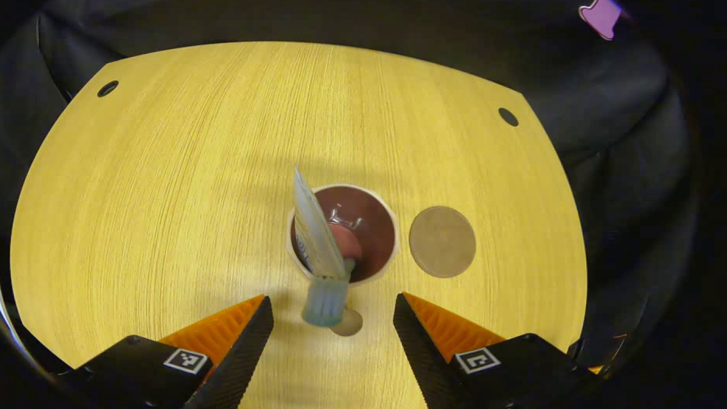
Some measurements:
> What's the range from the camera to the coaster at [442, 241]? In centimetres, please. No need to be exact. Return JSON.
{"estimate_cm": 30}
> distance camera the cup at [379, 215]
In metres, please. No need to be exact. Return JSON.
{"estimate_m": 0.20}
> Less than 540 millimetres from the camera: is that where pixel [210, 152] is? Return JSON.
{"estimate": true}
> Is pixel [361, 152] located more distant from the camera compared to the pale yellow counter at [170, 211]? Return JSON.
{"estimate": true}
